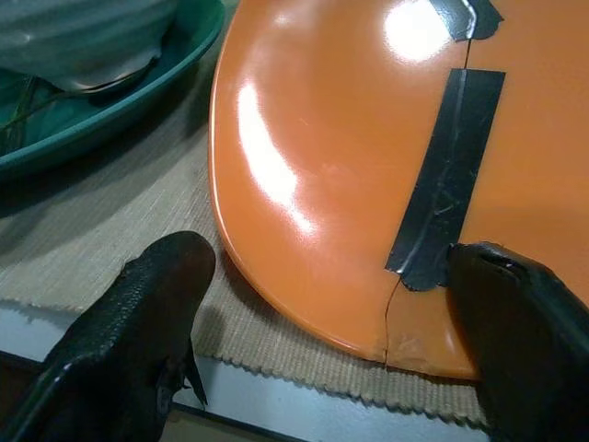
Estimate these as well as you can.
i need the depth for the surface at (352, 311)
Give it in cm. 10.1
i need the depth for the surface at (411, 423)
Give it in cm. 8.8
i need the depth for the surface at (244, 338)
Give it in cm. 10.2
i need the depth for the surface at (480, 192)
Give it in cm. 11.2
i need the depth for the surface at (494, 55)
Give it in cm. 12.9
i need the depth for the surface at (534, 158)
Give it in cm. 11.3
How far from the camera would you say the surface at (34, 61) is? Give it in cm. 17.3
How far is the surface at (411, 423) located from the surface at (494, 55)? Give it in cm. 12.0
